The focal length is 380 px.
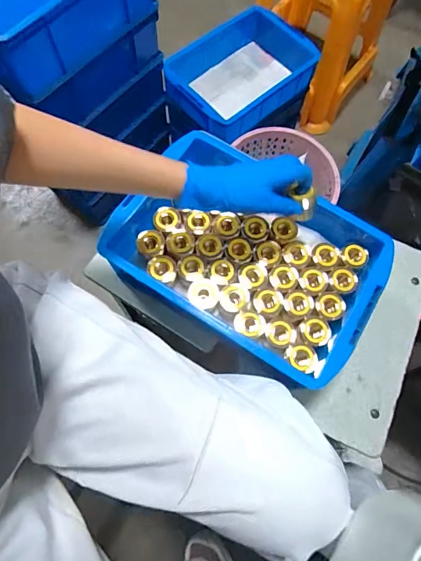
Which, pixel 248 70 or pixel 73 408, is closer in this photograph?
pixel 73 408

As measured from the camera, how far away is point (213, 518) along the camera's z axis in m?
0.348

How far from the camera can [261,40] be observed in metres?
1.043

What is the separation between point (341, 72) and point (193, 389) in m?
1.107

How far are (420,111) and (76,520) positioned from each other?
84.7cm

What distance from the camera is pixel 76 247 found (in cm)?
108.9

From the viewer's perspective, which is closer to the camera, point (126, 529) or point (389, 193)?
point (126, 529)

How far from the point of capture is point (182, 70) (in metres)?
0.997

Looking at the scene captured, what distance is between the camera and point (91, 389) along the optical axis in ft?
1.274

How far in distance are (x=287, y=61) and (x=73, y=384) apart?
1078mm

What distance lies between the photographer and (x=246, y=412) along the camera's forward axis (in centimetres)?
38.6

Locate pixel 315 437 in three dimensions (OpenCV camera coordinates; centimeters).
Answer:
(10.4, 15.6, 38.5)

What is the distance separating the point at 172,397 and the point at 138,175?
226 mm

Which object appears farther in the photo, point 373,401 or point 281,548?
point 373,401

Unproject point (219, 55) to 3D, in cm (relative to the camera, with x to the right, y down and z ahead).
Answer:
(2.4, -61.5, 102.4)

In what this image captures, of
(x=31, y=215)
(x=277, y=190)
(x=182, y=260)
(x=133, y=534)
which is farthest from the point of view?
(x=31, y=215)

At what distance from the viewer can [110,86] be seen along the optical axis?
77.8cm

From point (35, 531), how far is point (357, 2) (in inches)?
47.32

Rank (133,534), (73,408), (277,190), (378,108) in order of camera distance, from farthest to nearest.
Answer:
(378,108), (133,534), (277,190), (73,408)

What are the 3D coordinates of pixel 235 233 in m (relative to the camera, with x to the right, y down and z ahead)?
(0.036, -0.070, 0.556)

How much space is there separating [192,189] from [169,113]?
0.692 metres

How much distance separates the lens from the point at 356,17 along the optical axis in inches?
38.09

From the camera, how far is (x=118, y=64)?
772 millimetres
